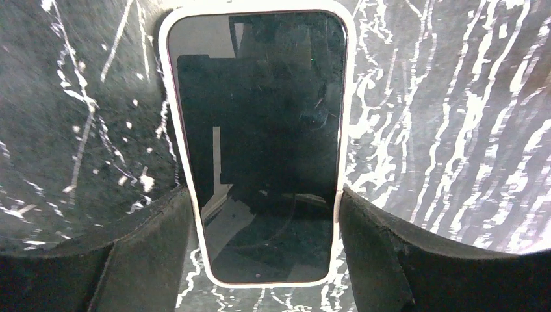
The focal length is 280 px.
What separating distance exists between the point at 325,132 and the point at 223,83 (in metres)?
0.050

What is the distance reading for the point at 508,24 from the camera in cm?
20.8

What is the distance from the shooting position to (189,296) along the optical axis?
18.3 cm

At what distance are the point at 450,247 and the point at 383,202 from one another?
0.174 metres

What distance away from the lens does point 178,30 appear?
10.7 cm

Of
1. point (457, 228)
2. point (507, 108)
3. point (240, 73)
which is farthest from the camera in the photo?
point (457, 228)

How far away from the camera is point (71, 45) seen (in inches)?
3.97

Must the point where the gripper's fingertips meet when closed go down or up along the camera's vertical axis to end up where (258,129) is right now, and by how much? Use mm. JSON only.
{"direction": "up", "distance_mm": 31}

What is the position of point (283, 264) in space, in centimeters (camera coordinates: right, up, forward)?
(0.8, -6.0, 16.0)

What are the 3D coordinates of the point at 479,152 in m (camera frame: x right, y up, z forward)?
(0.207, 0.006, 0.276)

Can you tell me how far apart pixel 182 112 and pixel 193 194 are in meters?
0.041

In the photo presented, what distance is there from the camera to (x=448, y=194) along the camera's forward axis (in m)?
0.285

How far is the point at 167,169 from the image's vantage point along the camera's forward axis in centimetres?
13.8

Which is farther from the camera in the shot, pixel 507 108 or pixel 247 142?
pixel 507 108

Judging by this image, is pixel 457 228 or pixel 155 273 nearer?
pixel 155 273

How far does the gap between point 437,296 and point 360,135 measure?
13.9cm

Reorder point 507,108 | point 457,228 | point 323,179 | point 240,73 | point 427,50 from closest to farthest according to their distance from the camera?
1. point 240,73
2. point 323,179
3. point 427,50
4. point 507,108
5. point 457,228

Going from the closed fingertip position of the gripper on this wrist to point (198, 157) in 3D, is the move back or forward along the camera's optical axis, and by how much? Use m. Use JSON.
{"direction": "back", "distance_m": 0.020}

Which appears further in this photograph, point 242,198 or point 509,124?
point 509,124

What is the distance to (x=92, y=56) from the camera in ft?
0.345

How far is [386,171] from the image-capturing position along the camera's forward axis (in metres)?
0.220

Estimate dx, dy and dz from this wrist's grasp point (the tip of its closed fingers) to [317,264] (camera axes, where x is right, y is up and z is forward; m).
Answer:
(0.029, -0.043, 0.012)

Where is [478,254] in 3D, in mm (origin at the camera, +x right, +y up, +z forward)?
(48, -22, 64)

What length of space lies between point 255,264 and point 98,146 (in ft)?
0.328

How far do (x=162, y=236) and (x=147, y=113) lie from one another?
2.17 inches

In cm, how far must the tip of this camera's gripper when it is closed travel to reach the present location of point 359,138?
8.1

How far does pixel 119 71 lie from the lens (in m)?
0.111
